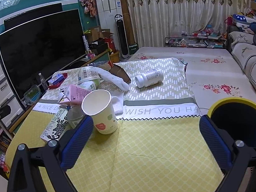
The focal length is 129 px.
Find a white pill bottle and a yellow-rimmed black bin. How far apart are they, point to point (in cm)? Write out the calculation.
White pill bottle: pixel (149, 77), depth ≈ 39.3 cm
Yellow-rimmed black bin: pixel (241, 123), depth ≈ 36.4 cm
Difference in the image plane ≈ 38.6 cm
Depth difference = 39.3 - 36.4 = 2.9 cm
Distance = √(difference in the image plane² + depth difference²) = √(38.6² + 2.9²) = 38.7 cm
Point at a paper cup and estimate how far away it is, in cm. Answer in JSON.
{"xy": [100, 110], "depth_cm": 21.8}
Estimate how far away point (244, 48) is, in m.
1.327
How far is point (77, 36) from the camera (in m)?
1.824
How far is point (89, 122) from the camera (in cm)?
9.8
